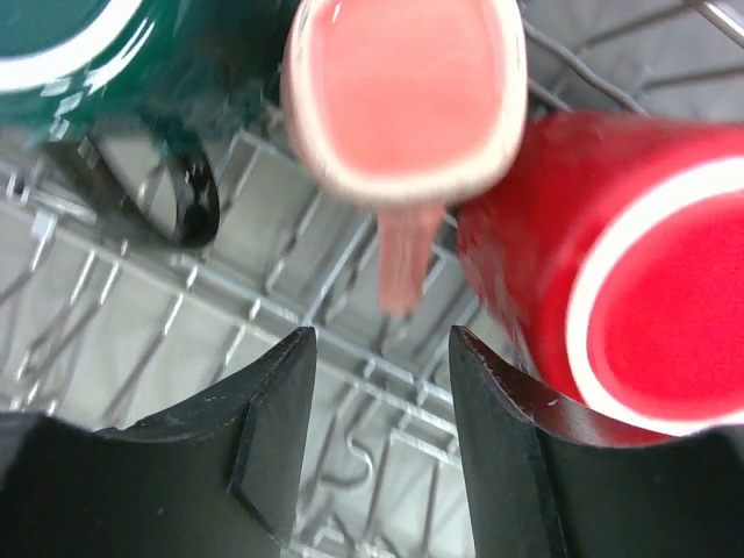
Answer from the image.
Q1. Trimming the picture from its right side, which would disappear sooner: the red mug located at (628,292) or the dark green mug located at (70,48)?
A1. the red mug

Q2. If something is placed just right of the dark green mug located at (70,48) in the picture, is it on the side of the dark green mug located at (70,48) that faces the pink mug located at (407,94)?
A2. yes

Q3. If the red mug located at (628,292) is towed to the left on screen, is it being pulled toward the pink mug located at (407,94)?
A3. yes

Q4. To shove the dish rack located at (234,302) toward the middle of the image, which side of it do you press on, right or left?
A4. left

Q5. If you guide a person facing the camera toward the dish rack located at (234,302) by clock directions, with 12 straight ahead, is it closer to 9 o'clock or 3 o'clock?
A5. 3 o'clock

